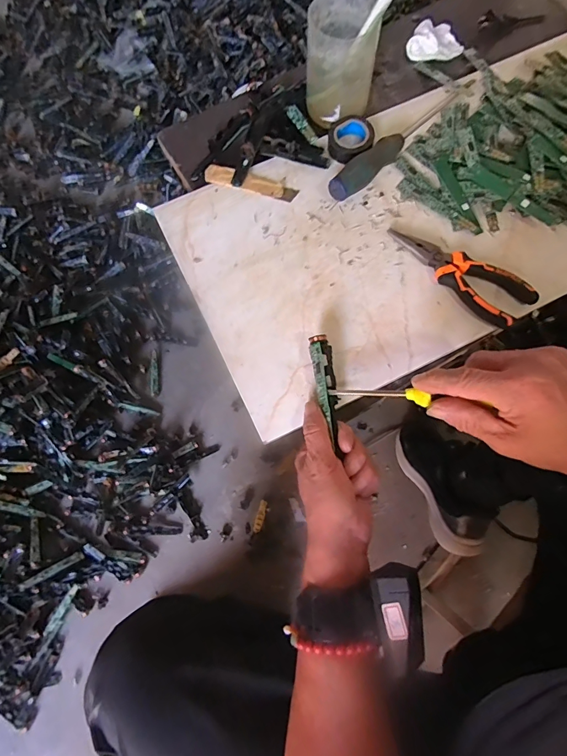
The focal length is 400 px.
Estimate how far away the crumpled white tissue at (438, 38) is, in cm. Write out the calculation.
Opposite edges: (405, 47), (464, 47)
True size parallel to the image plane ~ 7.7 cm
Size in the image = 464 - 405 = 59 px
Depth = focal length * true size / size in the image = 400 * 7.7 / 59 = 52.2 cm
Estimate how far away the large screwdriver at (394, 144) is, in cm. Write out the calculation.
Opposite edges: (333, 199), (458, 86)
True size parallel to the image plane ~ 19.4 cm
Size in the image = sqrt((458 - 333)**2 + (199 - 86)**2) = 169 px
Depth = focal length * true size / size in the image = 400 * 19.4 / 169 = 45.9 cm
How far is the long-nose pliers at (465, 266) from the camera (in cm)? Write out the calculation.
Opposite edges: (388, 229), (536, 303)
True size parallel to the image plane ~ 17.2 cm
Size in the image = sqrt((536 - 388)**2 + (303 - 229)**2) = 165 px
Depth = focal length * true size / size in the image = 400 * 17.2 / 165 = 41.7 cm
